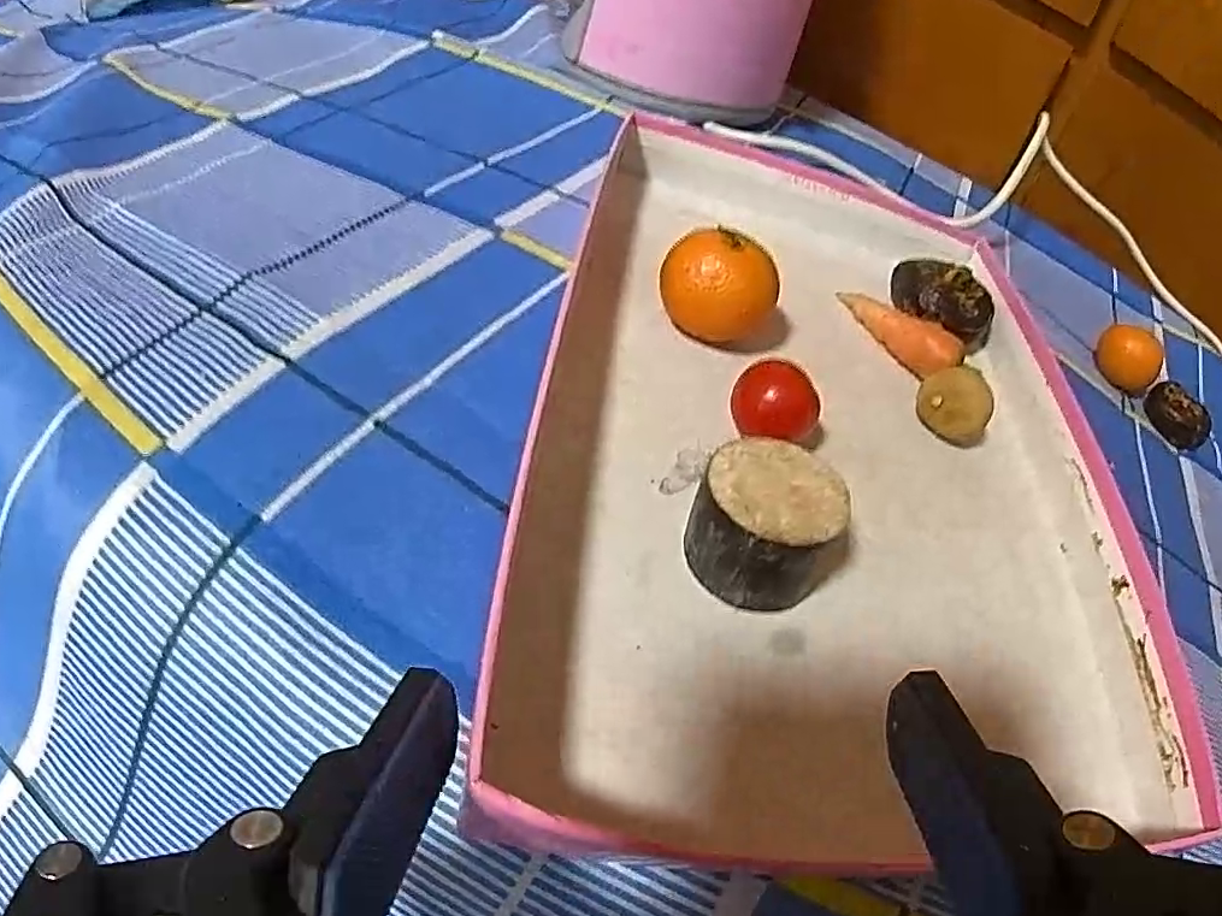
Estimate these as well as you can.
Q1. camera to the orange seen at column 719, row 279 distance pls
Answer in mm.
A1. ~229 millimetres

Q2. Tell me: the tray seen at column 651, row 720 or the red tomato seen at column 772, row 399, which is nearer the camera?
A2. The tray

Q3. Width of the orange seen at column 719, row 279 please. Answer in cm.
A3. ~3.9 centimetres

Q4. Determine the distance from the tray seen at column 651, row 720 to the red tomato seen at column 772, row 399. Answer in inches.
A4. ~3.9 inches

